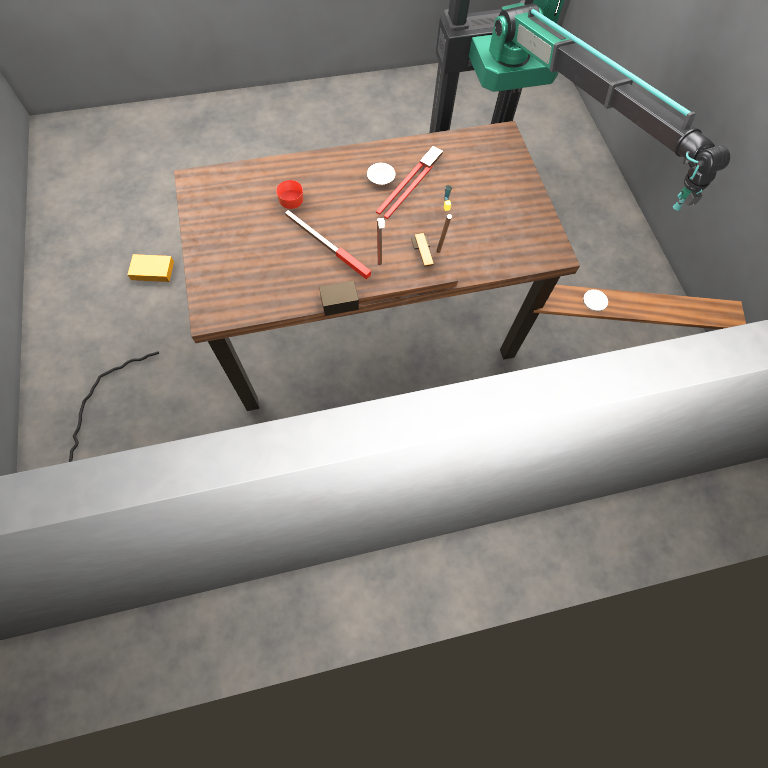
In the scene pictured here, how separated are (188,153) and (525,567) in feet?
9.554

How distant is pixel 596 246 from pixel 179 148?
97.94 inches

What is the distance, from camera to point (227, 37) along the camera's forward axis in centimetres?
311.4

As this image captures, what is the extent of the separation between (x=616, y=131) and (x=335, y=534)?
2.929 metres

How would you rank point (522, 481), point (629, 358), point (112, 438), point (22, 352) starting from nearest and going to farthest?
point (629, 358)
point (522, 481)
point (112, 438)
point (22, 352)

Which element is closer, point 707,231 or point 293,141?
point 707,231

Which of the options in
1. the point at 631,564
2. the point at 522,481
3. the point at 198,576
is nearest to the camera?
the point at 522,481

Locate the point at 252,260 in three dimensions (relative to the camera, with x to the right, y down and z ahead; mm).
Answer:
(-471, -443, 1931)

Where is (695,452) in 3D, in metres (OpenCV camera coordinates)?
(1.057, 0.233, 1.828)

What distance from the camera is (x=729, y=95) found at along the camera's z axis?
7.804ft

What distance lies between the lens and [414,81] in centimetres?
349.2

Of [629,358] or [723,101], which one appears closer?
[629,358]

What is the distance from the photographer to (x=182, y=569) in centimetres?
158.1

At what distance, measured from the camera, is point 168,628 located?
7.109ft

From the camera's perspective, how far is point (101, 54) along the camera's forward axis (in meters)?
3.041

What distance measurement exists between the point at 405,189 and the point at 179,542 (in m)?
1.510

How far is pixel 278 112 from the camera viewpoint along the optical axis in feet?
10.962

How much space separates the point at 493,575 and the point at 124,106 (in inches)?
134.63

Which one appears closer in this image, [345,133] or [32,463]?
[32,463]

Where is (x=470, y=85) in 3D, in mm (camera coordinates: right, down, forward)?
(561, -1936, 3494)

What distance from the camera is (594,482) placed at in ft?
6.333

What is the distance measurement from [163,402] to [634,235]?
2675 millimetres

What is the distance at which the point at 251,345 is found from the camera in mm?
2688
